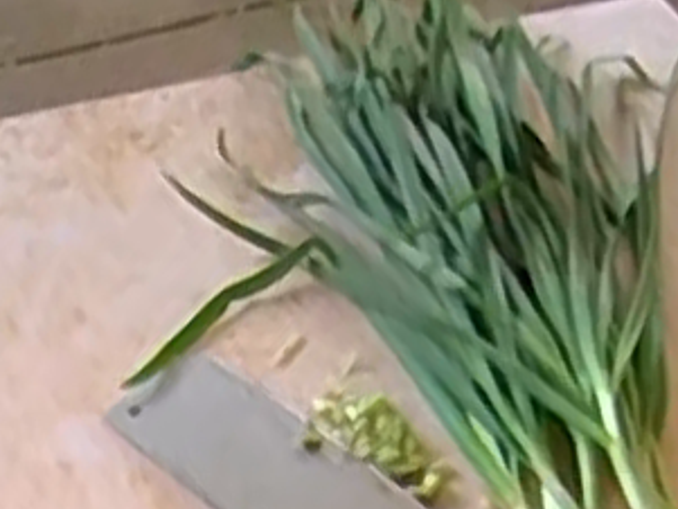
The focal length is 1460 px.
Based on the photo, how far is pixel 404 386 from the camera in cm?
75.7

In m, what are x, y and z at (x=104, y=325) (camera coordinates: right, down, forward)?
(-0.126, 0.038, 0.785)

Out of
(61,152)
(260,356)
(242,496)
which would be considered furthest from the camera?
(61,152)

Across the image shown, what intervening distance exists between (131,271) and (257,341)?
87 mm

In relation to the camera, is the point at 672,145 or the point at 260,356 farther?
the point at 672,145

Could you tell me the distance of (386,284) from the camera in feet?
2.588

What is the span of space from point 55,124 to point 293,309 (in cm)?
21.5

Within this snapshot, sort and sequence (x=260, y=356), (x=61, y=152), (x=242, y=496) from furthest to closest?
(x=61, y=152) → (x=260, y=356) → (x=242, y=496)

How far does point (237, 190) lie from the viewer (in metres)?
0.869

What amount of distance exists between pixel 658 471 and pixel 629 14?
43.3 cm

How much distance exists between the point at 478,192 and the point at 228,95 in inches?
7.25

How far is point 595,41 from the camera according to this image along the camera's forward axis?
103.6 centimetres

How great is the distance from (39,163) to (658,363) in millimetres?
385

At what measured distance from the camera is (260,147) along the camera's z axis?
891 millimetres

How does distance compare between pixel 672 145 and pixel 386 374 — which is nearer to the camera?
pixel 386 374

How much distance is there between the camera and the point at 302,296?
2.653 ft

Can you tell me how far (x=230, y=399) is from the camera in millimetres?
745

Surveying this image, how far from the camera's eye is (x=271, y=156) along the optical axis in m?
0.887

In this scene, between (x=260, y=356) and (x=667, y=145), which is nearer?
(x=260, y=356)

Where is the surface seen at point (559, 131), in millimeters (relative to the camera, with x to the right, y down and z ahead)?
(138, -76, 922)

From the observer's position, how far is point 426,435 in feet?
2.431

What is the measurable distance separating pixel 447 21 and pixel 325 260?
0.244 metres

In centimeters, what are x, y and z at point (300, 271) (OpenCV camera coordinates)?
(-2.1, 1.0, 81.7)
